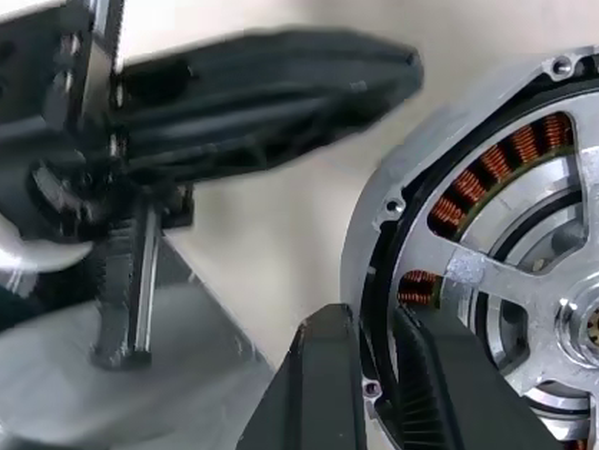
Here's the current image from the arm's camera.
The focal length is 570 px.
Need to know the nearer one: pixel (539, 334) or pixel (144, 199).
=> Pixel (539, 334)
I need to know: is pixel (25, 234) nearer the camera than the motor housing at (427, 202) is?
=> No
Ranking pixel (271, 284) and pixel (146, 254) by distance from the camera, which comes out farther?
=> Pixel (271, 284)
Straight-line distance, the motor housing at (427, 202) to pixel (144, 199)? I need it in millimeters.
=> Roughly 76 mm
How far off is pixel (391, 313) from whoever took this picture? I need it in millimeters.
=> Roughly 90 mm
